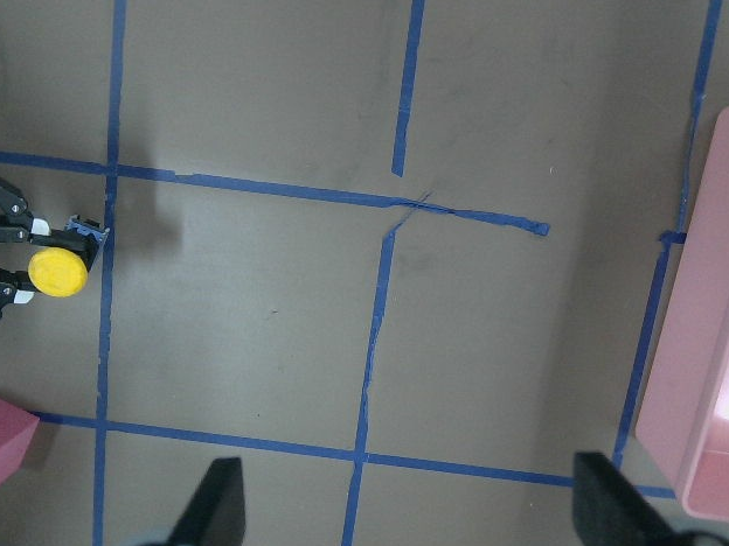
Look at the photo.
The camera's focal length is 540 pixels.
I need the actual distance from the surface at (457, 196) to the surface at (457, 161), not the on-screen one. In inches, please. Answer: 1 in
30 in: is the surface at (457, 161) farther than that from the camera? Reply YES or NO. Answer: NO
What's the depth to the surface at (396, 352), in inches? Answer: 19 in
How far back from the lens is the surface at (457, 196), in inches? Answer: 18 in
How far back from the lens is the surface at (14, 405), in inches? Answer: 20 in
Give me the depth of the surface at (380, 314). In inches, please. Answer: 19 in
What distance is the surface at (88, 354) from the camera at, in inches? Answer: 20 in
Tell me how far into the scene the surface at (75, 168) sits, measured from the camera. In inches, please. Answer: 18 in
